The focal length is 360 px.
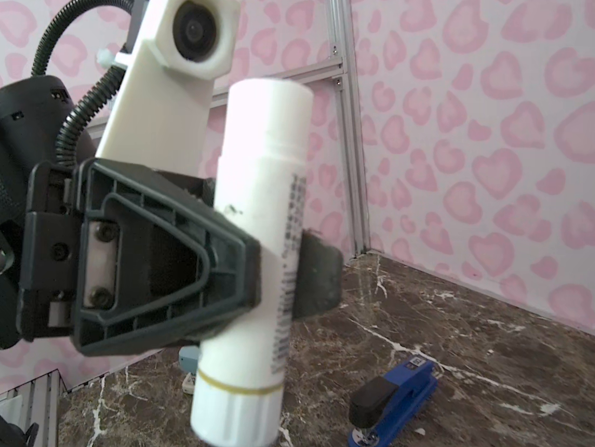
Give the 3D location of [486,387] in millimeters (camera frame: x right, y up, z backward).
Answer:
(224, -192, -509)

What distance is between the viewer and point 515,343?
0.58m

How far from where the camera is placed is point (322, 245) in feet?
0.34

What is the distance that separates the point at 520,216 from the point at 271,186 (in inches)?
25.80

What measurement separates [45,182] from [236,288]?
0.10 m

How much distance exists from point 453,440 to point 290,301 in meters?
0.43

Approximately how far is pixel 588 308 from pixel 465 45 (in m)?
0.40

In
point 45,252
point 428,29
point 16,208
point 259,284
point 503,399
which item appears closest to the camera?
point 259,284

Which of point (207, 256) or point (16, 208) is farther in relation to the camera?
point (16, 208)

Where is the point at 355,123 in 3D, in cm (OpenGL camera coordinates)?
(11.6, 20.6, -86.0)

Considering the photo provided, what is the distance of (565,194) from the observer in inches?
23.61

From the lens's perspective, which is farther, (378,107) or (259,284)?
(378,107)

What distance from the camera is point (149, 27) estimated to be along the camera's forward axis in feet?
0.44

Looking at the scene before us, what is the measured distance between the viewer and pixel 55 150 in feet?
0.58

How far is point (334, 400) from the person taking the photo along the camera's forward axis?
0.51m

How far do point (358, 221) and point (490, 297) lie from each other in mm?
319

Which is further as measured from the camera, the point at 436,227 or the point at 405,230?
the point at 405,230

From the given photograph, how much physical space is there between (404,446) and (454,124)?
0.49m

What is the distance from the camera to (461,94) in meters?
0.67

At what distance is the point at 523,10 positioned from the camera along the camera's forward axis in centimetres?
57.8

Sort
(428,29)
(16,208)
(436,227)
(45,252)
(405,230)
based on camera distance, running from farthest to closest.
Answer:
1. (405,230)
2. (436,227)
3. (428,29)
4. (16,208)
5. (45,252)

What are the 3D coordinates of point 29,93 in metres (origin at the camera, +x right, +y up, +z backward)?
(-0.143, 0.066, -0.170)

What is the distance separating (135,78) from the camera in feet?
0.47
